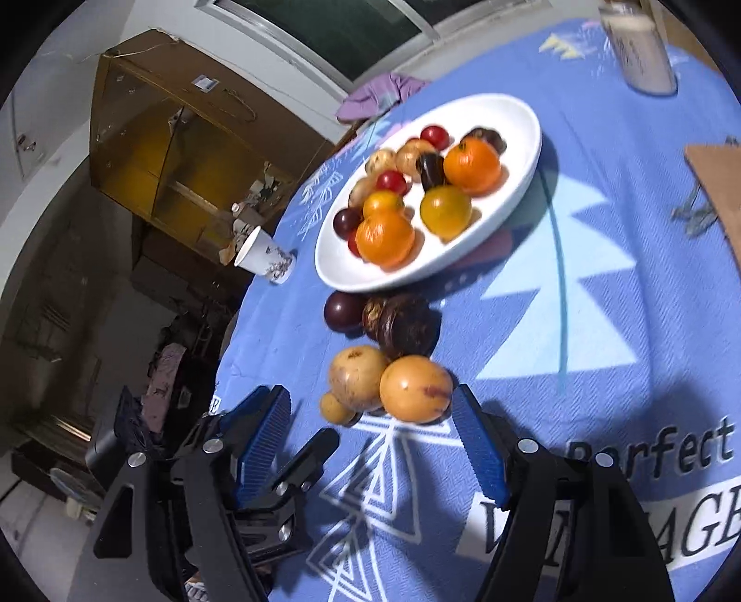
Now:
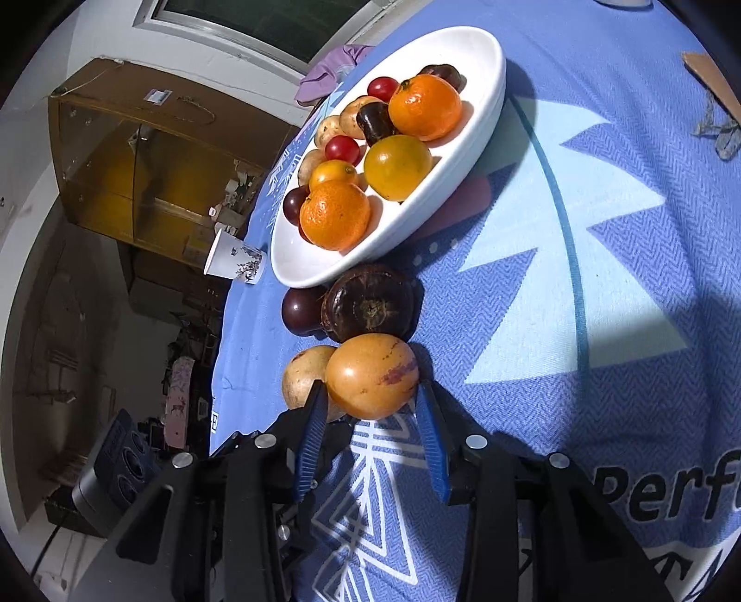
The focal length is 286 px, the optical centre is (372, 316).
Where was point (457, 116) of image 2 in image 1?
[496, 178]
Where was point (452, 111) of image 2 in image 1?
[494, 174]
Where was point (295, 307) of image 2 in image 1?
[338, 308]
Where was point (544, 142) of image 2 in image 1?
[558, 210]
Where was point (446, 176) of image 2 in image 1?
[483, 227]
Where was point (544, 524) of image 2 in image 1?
on the gripper
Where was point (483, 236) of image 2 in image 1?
[501, 276]
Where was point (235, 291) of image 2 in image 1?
[256, 287]
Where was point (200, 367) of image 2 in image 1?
[190, 357]
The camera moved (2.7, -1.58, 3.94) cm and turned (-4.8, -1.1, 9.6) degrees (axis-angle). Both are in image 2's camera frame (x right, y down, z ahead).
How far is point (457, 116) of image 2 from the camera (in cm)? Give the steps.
In image 1: (496, 178)
Lens distortion: too large to triangulate
Depth by eye: about 13.1 cm
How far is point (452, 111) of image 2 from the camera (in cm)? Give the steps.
In image 1: (494, 174)
Lens distortion: too large to triangulate
Depth by eye: about 12.6 cm
